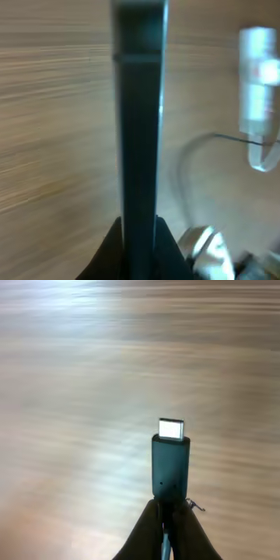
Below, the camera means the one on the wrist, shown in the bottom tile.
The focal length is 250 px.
**Question:** Give the 3D distance separating the spot at pixel (187,401) and the charger at (171,463). A rough figure will do. Spell it out.
**Answer:** Fifty-two millimetres

**Question:** Under 200 millimetres from the camera, the charger at (171,463)?
**Answer:** Yes

**Question:** Tell me the distance from the viewpoint to the spot at pixel (255,493). A rough figure will do. Spell it out.
**Answer:** One hundred thirty-three millimetres

**Question:** The spot at pixel (79,296) closer than 200 millimetres to the lens?
**Answer:** Yes

**Question:** What's the straight distance from the spot at pixel (79,296) over to the spot at pixel (33,328)? A rough figure will do. Spell it out.
**Answer:** Thirty-six millimetres

**Question:** Checking: how far is the spot at pixel (203,406) from the spot at pixel (255,493)? A rough figure will do. Spell it out.
**Answer:** Fifty-seven millimetres

